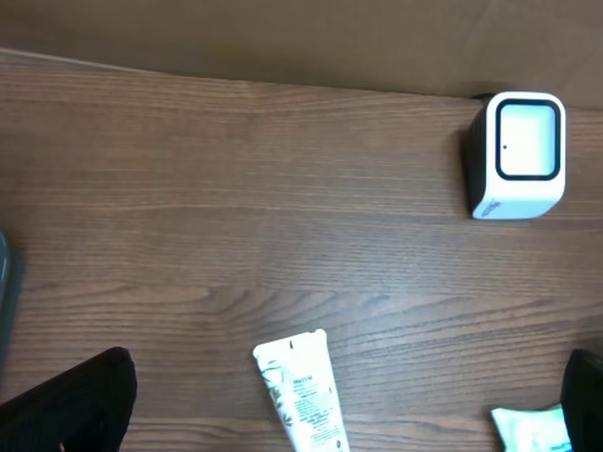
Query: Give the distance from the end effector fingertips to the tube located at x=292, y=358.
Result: approx. 0.307 m
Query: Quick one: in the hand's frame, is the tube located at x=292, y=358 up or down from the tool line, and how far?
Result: down: 0.209 m
